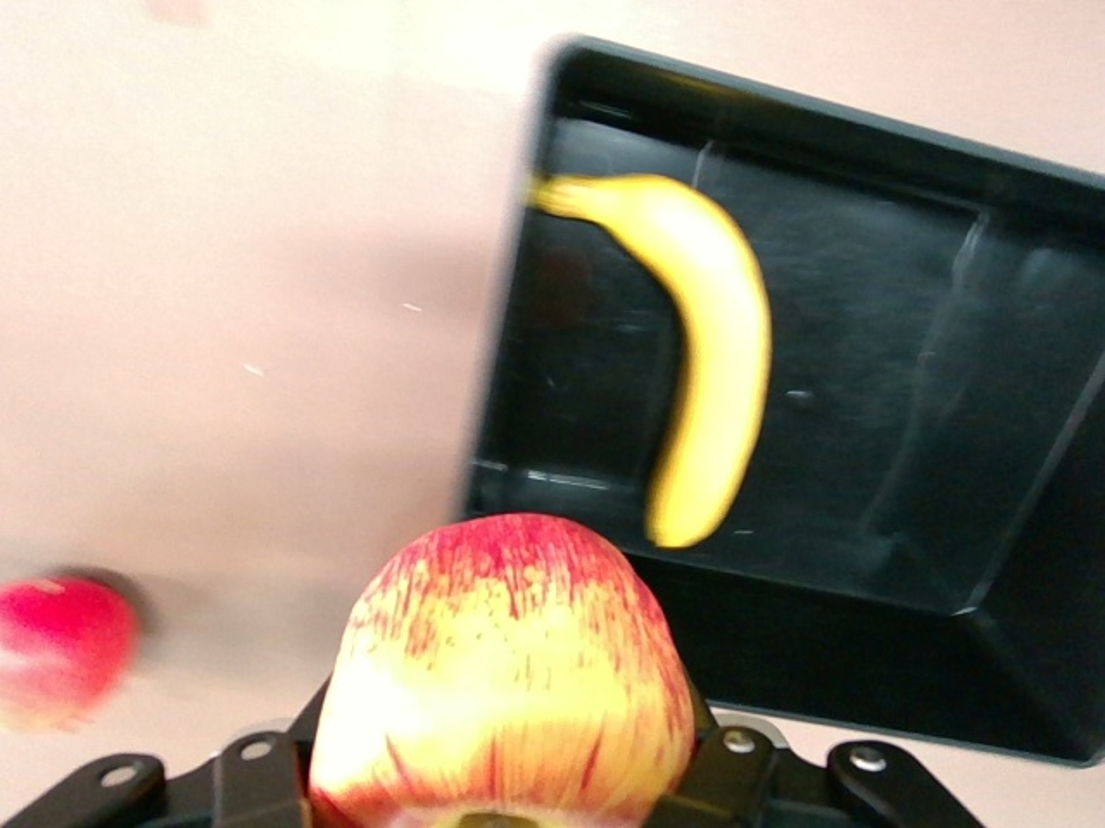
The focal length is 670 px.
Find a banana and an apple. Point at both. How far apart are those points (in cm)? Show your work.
Banana: at (677, 232), depth ≈ 29.4 cm
Apple: at (508, 690), depth ≈ 9.7 cm
Offset across the image ≈ 13.7 cm
Depth offset = 29.4 - 9.7 = 19.7 cm
Straight-line distance = √(offset across the image² + depth offset²) = √(13.7² + 19.7²) = 24.0 cm
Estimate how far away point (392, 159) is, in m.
0.307
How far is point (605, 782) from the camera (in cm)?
9.6
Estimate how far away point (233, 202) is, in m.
0.312
